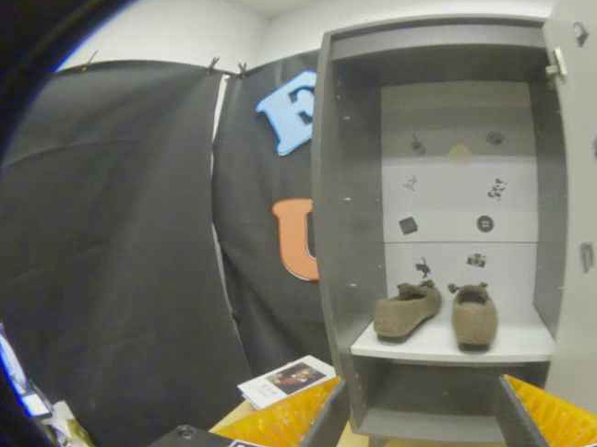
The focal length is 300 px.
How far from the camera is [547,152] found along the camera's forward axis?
0.398 meters

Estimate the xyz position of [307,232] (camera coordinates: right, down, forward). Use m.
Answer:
(0.030, 0.034, 0.972)

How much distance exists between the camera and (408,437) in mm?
384

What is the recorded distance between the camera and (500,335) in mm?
395

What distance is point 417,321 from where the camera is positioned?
48.4 cm

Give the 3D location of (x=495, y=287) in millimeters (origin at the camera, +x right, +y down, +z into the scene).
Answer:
(431, 158, 538)

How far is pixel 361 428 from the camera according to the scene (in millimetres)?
446

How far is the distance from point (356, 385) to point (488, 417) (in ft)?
0.930

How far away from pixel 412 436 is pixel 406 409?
9.2 cm

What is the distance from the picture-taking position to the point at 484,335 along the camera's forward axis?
0.351 metres

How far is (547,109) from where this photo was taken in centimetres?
37.0

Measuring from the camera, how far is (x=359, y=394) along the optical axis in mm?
477
